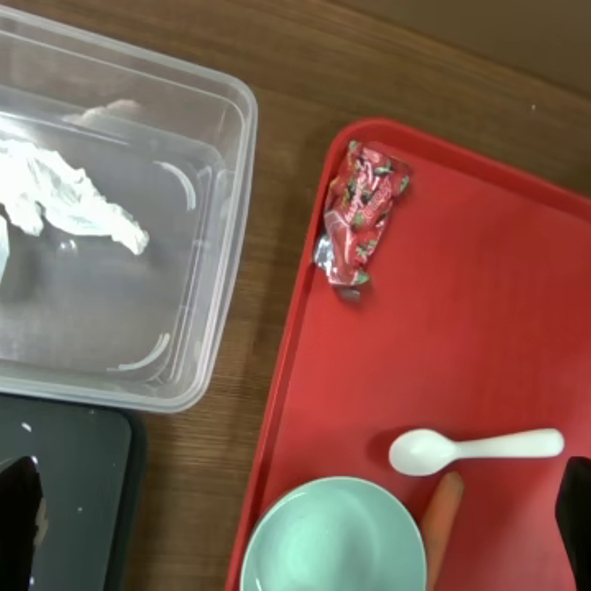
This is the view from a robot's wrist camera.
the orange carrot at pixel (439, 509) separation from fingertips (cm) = 31.9
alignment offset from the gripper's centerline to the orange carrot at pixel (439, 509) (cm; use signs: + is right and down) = (9.6, 22.9)
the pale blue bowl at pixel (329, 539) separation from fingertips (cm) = 29.0
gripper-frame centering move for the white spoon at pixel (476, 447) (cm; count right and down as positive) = (13.0, 20.6)
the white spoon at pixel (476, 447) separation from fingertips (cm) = 34.1
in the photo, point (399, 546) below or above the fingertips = below
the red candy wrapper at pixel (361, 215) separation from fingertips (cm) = 32.4
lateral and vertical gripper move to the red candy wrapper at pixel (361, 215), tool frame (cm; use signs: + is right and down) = (4.3, 5.0)
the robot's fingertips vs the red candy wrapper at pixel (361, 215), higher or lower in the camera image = lower
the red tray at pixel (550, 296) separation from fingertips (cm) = 42.1
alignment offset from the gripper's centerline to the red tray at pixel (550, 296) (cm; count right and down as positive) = (21.2, 12.9)
